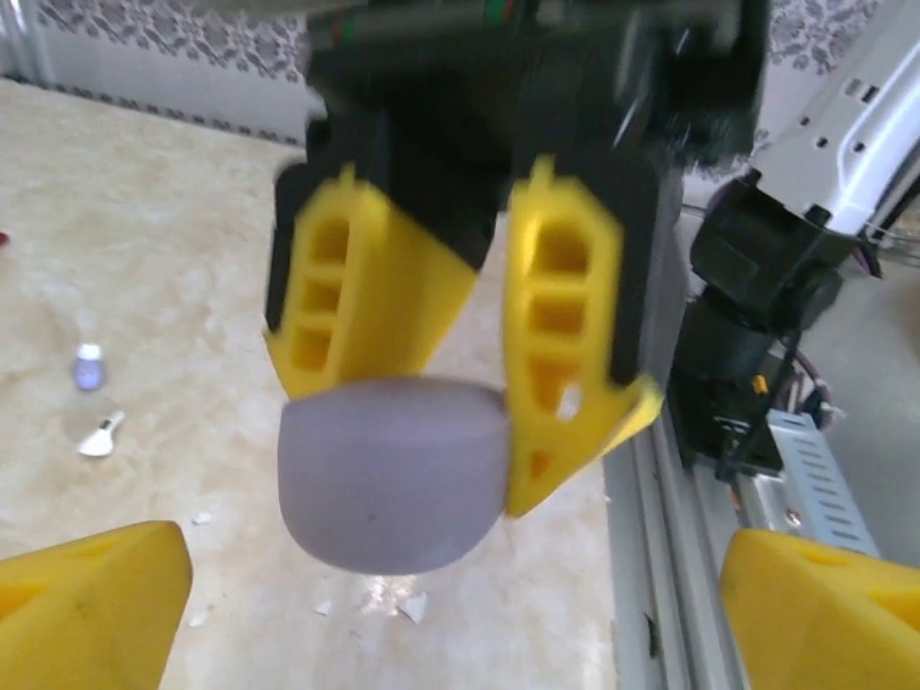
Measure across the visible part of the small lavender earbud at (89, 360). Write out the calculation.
Actual span ≈ 2.7 cm
Endpoints: (89, 344), (89, 390)
Span in pixels = 390 − 344 = 46 px
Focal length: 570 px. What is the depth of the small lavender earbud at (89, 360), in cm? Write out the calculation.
Distance = focal length × actual span / span in pixels = 570 × 2.7 / 46 = 33.5 cm
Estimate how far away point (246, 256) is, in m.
0.455
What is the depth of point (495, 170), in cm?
14.5
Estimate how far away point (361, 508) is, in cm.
8.5
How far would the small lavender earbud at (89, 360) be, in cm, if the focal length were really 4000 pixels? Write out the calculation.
Distance = focal length × actual span / span in pixels = 4000 × 2.7 / 46 = 234.8 cm
